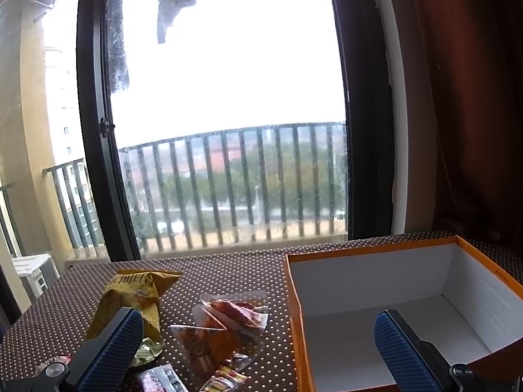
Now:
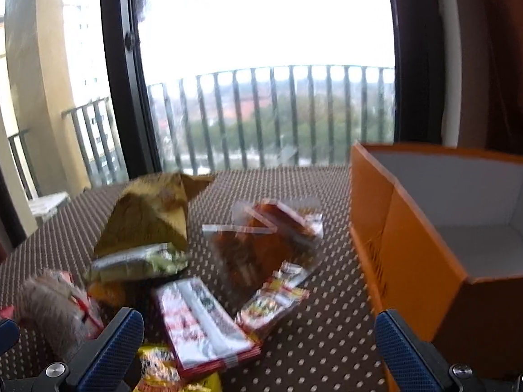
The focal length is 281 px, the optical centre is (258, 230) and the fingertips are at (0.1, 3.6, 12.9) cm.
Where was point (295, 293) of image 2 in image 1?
[240, 376]
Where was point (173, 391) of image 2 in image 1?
out of view
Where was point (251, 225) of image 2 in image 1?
[206, 325]
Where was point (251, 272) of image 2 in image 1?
[207, 362]
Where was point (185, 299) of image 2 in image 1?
[161, 382]
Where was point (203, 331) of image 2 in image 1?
out of view
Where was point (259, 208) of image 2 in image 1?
[214, 307]
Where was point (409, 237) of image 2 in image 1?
[301, 350]
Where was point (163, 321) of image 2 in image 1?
out of view
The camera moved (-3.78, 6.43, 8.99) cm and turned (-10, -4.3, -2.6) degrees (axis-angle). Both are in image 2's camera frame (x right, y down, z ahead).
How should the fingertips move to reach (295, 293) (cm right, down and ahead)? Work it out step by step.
Same point in image 1: (240, 376)
Lens distortion: too large to triangulate
Depth ≈ 23.4 cm
Right of the camera = (x - centre x) * depth / focal length = (295 - 258) * 23.4 / 281 = 3.1 cm
Down from the camera = (y - centre y) * depth / focal length = (293 - 230) * 23.4 / 281 = 5.2 cm
From the fingertips = (right, down, depth) - fingertips = (3.1, 5.2, 23.4) - (0.1, 3.6, 12.9) = (3.0, 1.6, 10.5) cm
Would closing now pinch that exact spot? no
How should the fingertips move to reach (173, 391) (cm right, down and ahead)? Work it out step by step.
Same point in image 1: out of view, so can't triangulate
Depth ≈ 15.2 cm
Right of the camera ≈ -5.4 cm
Down from the camera ≈ 10.2 cm
From the fingertips = (right, down, depth) - fingertips = (-5.4, 10.2, 15.2) - (0.1, 3.6, 12.9) = (-5.5, 6.6, 2.3) cm
Would closing now pinch that exact spot? no
